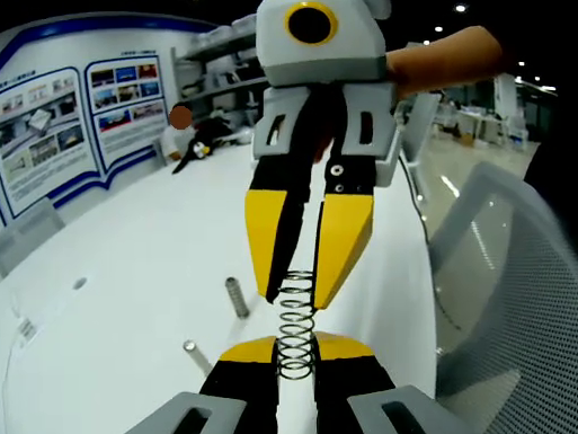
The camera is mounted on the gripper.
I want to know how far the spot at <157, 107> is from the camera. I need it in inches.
About 84.9 inches
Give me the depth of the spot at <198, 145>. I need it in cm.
About 115.9 centimetres
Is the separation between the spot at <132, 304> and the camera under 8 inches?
No
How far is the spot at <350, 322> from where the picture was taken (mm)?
About 241 millimetres
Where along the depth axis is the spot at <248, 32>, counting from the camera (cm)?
About 187.6 centimetres
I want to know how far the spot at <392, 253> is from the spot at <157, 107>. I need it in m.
About 2.745 metres
